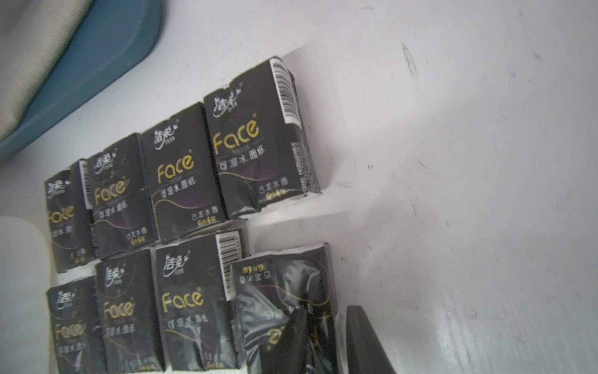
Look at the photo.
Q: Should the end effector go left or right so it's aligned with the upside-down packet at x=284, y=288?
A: Left, no doubt.
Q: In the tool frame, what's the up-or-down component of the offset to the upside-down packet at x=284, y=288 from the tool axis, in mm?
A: You need 15mm up.
